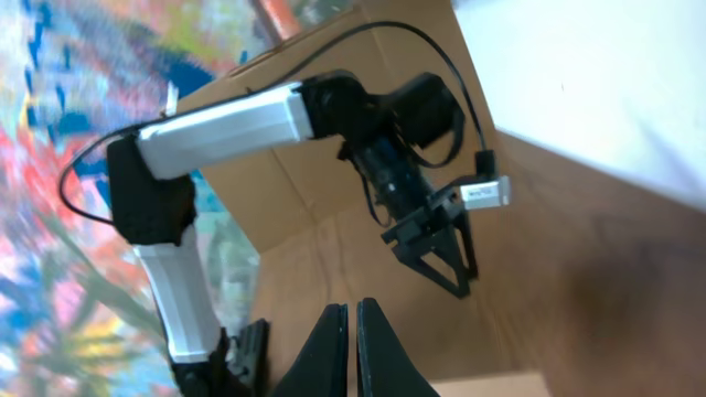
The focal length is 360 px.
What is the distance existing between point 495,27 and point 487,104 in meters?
0.27

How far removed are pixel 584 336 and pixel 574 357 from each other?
1.29 inches

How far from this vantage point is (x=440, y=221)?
350mm

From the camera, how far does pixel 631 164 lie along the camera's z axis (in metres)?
0.60

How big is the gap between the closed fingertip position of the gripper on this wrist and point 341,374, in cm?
2.9

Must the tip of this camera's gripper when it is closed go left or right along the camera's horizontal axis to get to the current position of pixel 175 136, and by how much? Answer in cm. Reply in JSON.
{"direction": "left", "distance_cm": 17.7}

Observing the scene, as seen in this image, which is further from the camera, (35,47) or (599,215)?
(35,47)

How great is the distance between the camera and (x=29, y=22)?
0.85m

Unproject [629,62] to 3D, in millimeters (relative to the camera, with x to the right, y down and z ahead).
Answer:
(397, -191, 502)

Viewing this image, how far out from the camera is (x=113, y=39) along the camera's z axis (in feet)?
2.89

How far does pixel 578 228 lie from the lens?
0.58 meters

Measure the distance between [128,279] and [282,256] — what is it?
523 mm

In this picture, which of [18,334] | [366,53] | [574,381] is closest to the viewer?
[574,381]

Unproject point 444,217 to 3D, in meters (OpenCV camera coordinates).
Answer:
(0.092, 0.021, 0.352)

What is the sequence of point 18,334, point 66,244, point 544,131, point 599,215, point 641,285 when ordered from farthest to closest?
point 18,334
point 66,244
point 544,131
point 599,215
point 641,285

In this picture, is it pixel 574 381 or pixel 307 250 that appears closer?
pixel 574 381

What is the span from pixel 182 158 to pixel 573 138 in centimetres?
72.2

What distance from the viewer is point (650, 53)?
465 millimetres

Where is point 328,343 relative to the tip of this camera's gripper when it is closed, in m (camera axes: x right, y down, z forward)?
(-0.004, -0.007, -0.026)

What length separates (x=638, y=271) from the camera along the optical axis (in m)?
0.47

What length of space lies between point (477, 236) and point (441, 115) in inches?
15.59

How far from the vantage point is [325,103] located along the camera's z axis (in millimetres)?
345

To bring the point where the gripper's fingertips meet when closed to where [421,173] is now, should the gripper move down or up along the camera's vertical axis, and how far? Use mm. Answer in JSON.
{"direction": "up", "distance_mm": 59}

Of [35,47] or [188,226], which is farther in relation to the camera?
[35,47]

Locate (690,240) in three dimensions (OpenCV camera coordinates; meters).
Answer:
(0.451, 0.059, 0.470)

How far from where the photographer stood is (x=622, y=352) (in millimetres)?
401

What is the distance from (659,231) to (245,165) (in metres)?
0.91
